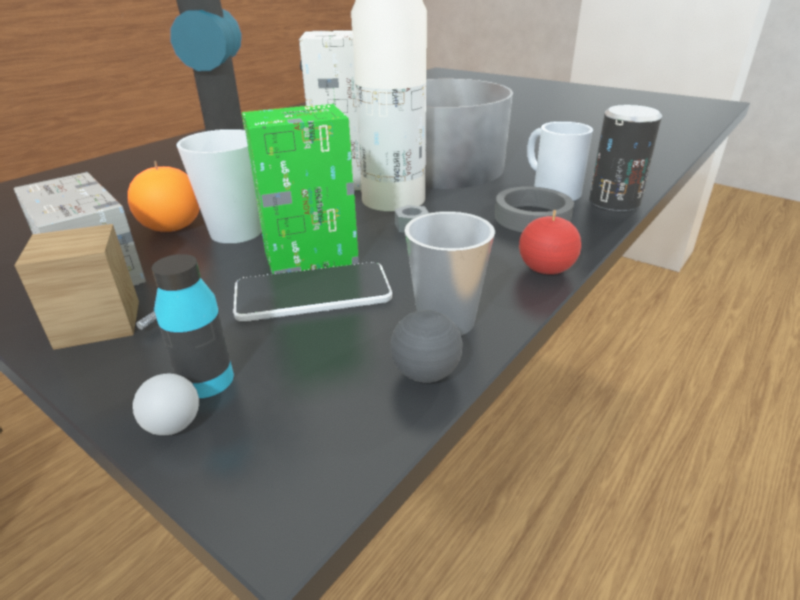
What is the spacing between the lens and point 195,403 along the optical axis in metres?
0.381

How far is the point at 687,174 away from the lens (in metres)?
0.845

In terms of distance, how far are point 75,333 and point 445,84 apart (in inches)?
26.43

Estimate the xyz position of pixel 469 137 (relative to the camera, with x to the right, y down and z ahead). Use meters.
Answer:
(0.096, -0.225, 0.746)

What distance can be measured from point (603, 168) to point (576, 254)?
0.200 m

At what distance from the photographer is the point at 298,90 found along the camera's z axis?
12.036 feet

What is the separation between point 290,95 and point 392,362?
3.570m

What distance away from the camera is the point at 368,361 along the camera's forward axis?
0.453 meters

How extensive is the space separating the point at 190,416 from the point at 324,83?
0.490 metres

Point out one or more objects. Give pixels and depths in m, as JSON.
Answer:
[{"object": "cup", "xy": [449, 269], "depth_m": 0.432}, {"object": "can", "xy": [624, 157], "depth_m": 0.661}]

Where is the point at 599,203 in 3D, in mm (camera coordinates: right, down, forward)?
(262, -127, 706)

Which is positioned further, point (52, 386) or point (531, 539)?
point (531, 539)

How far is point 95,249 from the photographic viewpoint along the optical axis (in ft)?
1.475

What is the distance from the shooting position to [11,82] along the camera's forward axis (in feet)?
8.257

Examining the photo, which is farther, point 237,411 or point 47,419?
point 47,419

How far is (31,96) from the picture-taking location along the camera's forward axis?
259.2cm

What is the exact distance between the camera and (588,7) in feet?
6.664

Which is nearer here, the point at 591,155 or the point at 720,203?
the point at 591,155
